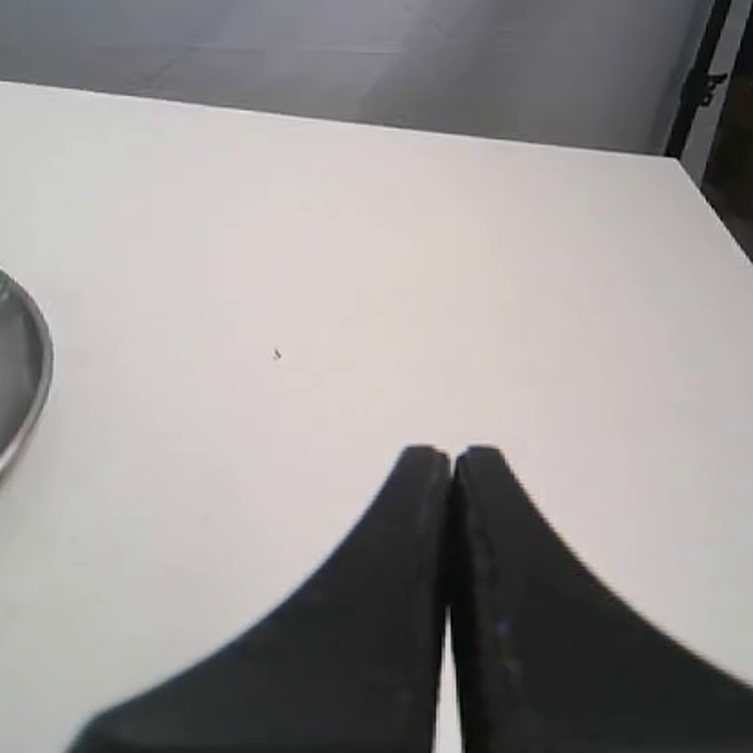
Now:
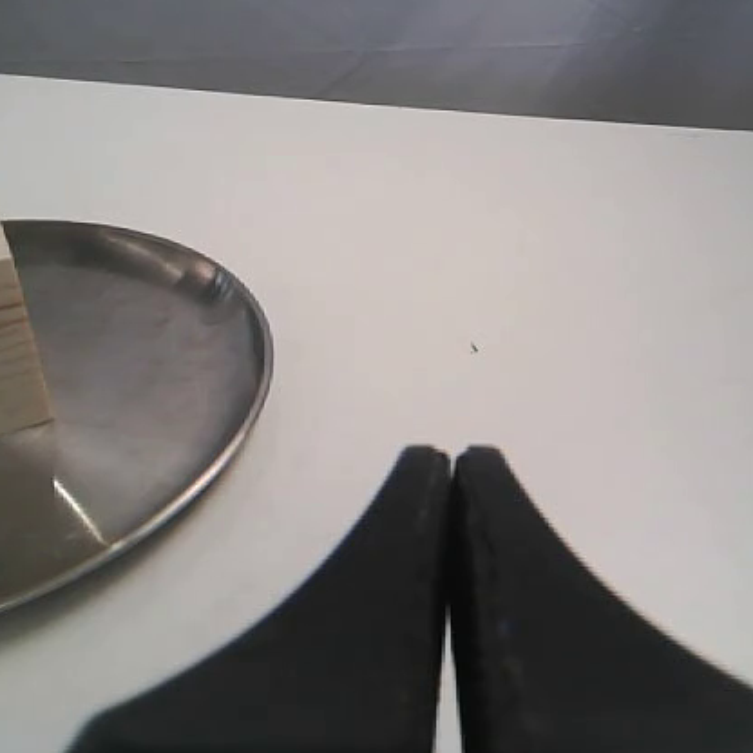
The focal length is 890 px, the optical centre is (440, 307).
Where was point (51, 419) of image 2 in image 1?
out of view
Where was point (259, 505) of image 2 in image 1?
[32, 523]
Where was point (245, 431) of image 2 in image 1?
[18, 443]
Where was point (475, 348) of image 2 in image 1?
[278, 353]
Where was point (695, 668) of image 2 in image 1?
on the gripper
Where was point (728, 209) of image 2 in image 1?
[532, 216]
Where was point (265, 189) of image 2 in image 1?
[56, 186]
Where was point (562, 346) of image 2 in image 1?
[366, 349]
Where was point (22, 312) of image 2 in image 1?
out of view
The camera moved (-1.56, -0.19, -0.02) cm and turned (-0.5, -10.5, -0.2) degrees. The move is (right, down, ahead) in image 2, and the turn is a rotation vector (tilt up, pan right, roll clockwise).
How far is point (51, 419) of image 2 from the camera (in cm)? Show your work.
Match in image 1: out of view, so can't triangulate
Estimated depth ≈ 37.2 cm
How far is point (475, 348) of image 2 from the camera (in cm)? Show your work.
Match in image 1: (278, 353)
Lens distortion: small
Corrected for the turn = (278, 353) rotated by (0.5, 10.5, 0.2) degrees = (443, 344)
Shift in x = 443 − 475 = -32 px
Pixels from centre = 443 − 440 = 3 px
Depth = (focal length × move right − pixels from centre × move ahead) / shift = (890 × (-1.56) − 3 × (-0.02)) / (-32) = (-1388.4 − (-0.06)) / (-32) = -1388.34 / (-32) = 43.4 cm
